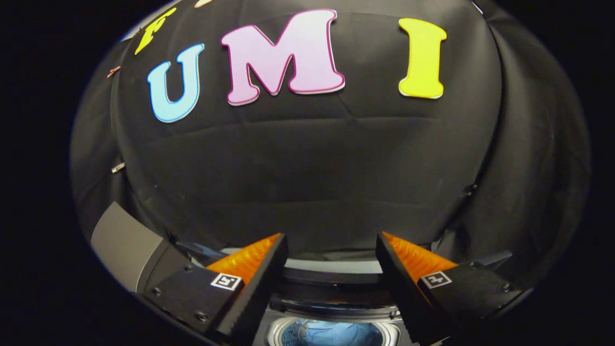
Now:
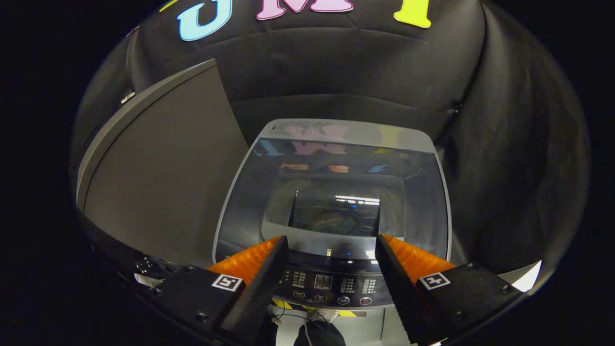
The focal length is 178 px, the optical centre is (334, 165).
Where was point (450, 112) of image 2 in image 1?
[462, 196]
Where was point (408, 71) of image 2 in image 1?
[418, 165]
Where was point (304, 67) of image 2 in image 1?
[293, 174]
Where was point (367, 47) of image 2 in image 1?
[368, 144]
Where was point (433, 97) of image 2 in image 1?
[446, 186]
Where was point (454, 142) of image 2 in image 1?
[465, 228]
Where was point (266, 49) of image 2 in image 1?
[245, 149]
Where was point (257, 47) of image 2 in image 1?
[234, 144]
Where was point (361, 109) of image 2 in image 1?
[364, 214]
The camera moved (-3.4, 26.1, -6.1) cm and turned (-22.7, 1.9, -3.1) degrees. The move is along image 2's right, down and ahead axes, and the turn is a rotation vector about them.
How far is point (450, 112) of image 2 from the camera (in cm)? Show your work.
In image 1: (462, 196)
Lens distortion: too large to triangulate
Depth by eye ~ 78.4 cm
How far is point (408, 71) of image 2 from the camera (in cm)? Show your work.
In image 1: (418, 165)
Lens distortion: too large to triangulate
Depth by eye ~ 62.2 cm
